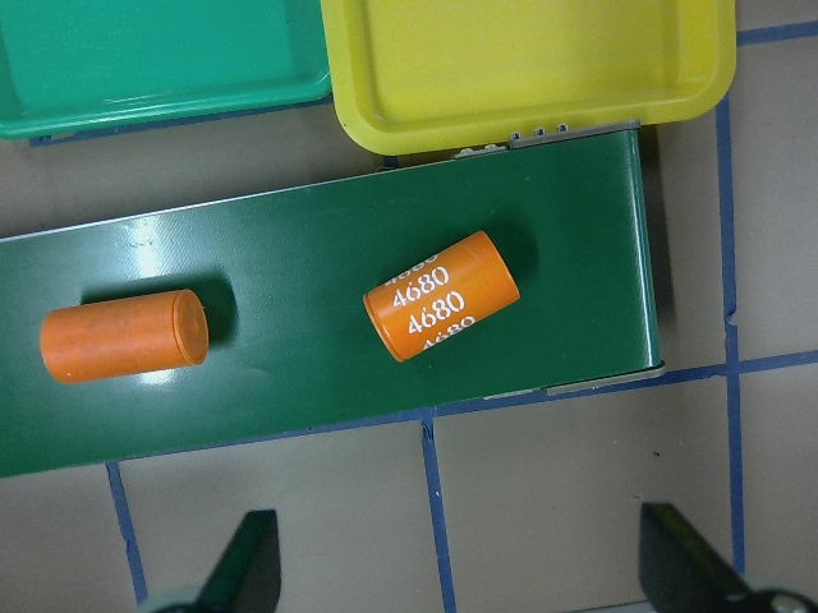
(1) Tell me whether the jaws would still fall short of the green tray at (279, 264) once pushed 30 centimeters along their axis. (yes/no)
Solution: No
(2) What is the remaining forward travel for the fingers to reach the orange cylinder at (464, 284) in centimetres?
Solution: Something like 18.4 centimeters.
(3) Need the left-right offset of the green tray at (279, 264) wrt the fingertips. [centimetres]
Solution: For the green tray at (279, 264): 9.4 centimeters left.
(4) What direction, left or right, puts the gripper in line with the orange cylinder at (464, 284)?
Solution: Right, I think.
(5) Up-down offset from the TCP line to the green tray at (279, 264), per the wrist camera in centimetres?
Solution: About 6.0 centimeters up.
